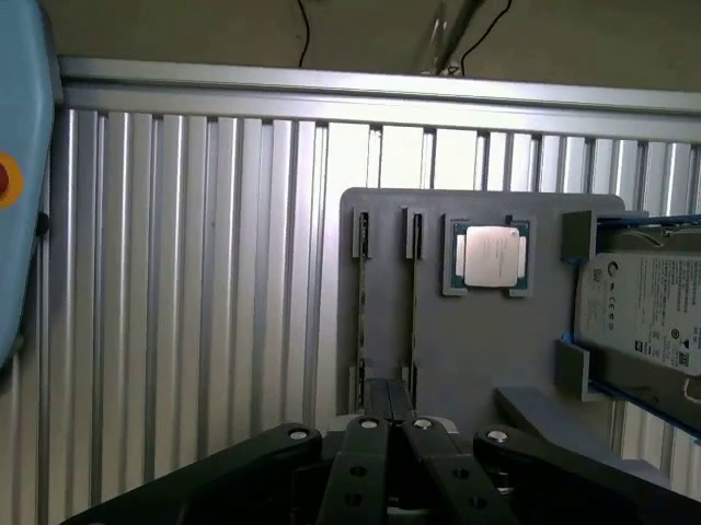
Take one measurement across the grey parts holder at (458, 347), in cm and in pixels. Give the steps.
Real size ≈ 17.2 cm
Opposite edges: (339, 307), (571, 313)
Apparent size = √((571 - 339)² + (313 - 307)²) = 232 px
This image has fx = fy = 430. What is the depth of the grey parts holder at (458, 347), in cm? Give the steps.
Distance = focal length · real size / apparent size = 430 · 17.2 / 232 = 31.9 cm
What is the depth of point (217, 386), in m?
0.32
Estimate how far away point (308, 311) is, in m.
0.33
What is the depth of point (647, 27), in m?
1.17
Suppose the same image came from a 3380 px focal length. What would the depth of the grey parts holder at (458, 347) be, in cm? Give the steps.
Distance = focal length · real size / apparent size = 3380 · 17.2 / 232 = 250.6 cm
